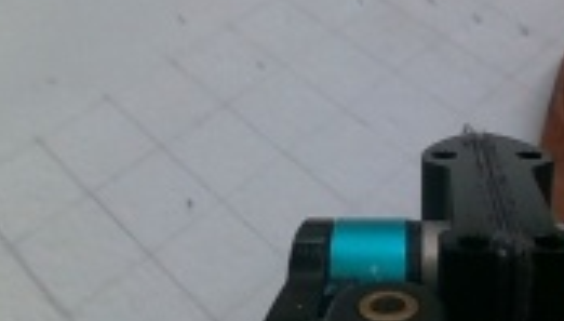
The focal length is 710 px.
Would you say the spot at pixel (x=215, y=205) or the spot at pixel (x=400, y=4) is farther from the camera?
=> The spot at pixel (x=400, y=4).
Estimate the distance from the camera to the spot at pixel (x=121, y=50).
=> Approximately 206 mm.
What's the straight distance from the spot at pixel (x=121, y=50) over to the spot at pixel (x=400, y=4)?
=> Approximately 80 mm.
